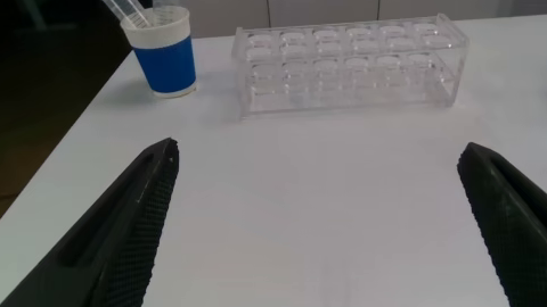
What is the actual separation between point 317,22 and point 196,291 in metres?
1.281

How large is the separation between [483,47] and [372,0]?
90.4 cm

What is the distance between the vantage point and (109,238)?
79mm

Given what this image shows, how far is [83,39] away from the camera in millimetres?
2799

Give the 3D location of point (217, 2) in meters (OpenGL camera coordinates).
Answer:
(-0.187, 0.502, -1.248)

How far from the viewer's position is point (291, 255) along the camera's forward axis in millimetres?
267

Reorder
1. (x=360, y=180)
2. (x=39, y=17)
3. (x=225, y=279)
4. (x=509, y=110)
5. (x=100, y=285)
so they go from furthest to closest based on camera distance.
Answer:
(x=39, y=17), (x=509, y=110), (x=360, y=180), (x=225, y=279), (x=100, y=285)

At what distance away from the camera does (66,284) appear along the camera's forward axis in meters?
0.069

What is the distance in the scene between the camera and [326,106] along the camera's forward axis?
41.6 cm

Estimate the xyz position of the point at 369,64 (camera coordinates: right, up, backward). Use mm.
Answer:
(101, 93, -385)

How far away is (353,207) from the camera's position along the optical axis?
0.979ft

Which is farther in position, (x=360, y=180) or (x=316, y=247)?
(x=360, y=180)

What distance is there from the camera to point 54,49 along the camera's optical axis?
106.94 inches

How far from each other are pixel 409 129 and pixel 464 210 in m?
0.115

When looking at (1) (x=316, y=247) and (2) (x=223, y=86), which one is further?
(2) (x=223, y=86)

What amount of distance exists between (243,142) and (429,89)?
21.3cm

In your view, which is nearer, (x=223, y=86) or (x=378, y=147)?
(x=378, y=147)

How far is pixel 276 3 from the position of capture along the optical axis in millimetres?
1338

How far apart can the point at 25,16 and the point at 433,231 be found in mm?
3565

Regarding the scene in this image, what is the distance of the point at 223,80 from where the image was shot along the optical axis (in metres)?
0.495

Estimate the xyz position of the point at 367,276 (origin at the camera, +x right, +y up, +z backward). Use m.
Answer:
(0.064, -0.084, -0.247)

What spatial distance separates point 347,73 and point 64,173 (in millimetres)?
305

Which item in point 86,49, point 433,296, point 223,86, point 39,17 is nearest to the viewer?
point 433,296
